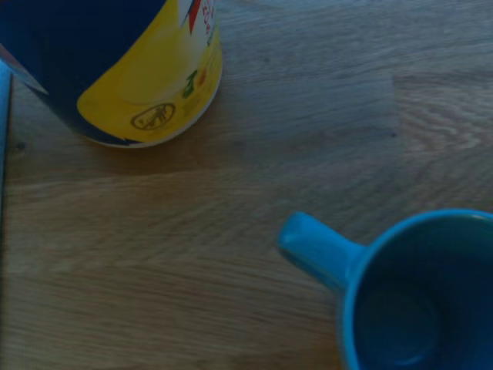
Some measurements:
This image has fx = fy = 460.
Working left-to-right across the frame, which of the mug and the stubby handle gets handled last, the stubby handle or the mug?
the mug
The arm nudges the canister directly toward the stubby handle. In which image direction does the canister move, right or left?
right
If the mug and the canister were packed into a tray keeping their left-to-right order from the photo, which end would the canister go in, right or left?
left
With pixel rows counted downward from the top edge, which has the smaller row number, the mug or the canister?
the canister
